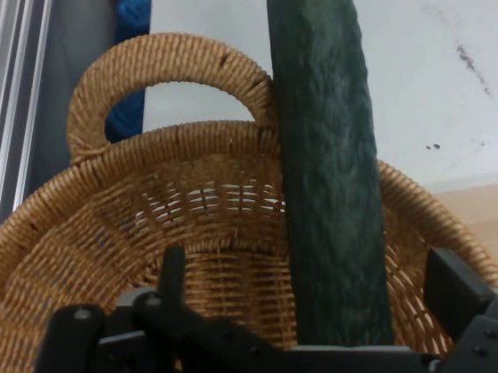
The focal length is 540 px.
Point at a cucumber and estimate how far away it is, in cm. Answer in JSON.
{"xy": [325, 157], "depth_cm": 20.1}
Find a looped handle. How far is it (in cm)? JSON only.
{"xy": [161, 53], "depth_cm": 23.1}
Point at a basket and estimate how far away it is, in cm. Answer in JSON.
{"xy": [34, 264], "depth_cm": 28.3}
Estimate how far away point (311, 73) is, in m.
0.211
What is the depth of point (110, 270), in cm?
31.4
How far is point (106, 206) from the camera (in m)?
0.291
